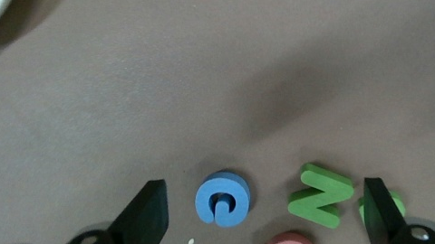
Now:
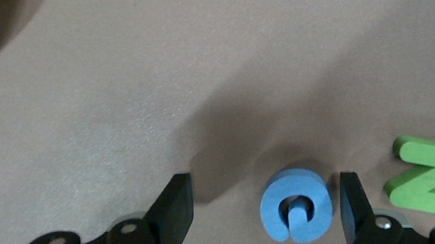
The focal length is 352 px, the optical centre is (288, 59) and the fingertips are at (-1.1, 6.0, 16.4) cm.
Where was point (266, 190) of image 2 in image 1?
[202, 184]
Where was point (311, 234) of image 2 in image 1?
[229, 221]
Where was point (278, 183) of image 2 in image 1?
[212, 182]
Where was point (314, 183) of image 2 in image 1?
[238, 186]
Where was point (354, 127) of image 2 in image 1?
[273, 151]
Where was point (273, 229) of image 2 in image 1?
[203, 213]
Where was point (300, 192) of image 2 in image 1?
[227, 190]
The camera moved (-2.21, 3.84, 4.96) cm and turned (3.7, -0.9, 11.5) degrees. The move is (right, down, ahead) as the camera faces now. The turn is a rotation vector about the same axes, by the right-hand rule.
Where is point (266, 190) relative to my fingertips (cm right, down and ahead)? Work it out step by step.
In image 1: (202, 184)
Lens distortion: small
With the camera's turn undone = (202, 184) rotated by (-3.7, 0.9, -11.5) degrees = (235, 224)
Parallax in y = 224 - 190 = 34 px
Pixels from centre = 224 - 59 = 165 px
Depth = (focal length * move down - pixels from centre * move ahead) / parallax = (352 * 3.84 - 165 * 4.96) / 34 = (1351.68 - 818.4) / 34 = 533.28 / 34 = 15.7 cm
Right of the camera = (x - centre x) * depth / focal length = (266 - 288) * 15.7 / 352 = -1.0 cm
Down from the camera = (y - centre y) * depth / focal length = (190 - 59) * 15.7 / 352 = 5.8 cm
Offset = (right, down, depth) - fingertips = (-1.0, 5.8, 15.7) - (-1.1, 6.0, 16.4) = (0.1, -0.2, -0.7) cm
Between the fingers? yes
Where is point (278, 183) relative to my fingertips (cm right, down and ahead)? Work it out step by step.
In image 1: (212, 182)
Lens distortion: small
With the camera's turn undone = (212, 182) rotated by (-3.7, 0.9, -11.5) degrees = (245, 220)
Parallax in y = 220 - 183 = 37 px
Pixels from centre = 220 - 59 = 161 px
Depth = (focal length * move down - pixels from centre * move ahead) / parallax = (352 * 3.84 - 161 * 4.96) / 37 = (1351.68 - 798.56) / 37 = 553.12 / 37 = 14.9 cm
Right of the camera = (x - centre x) * depth / focal length = (278 - 288) * 14.9 / 352 = -0.4 cm
Down from the camera = (y - centre y) * depth / focal length = (183 - 59) * 14.9 / 352 = 5.2 cm
Offset = (right, down, depth) - fingertips = (-0.4, 5.2, 14.9) - (-1.1, 6.0, 16.4) = (0.7, -0.8, -1.5) cm
Between the fingers? yes
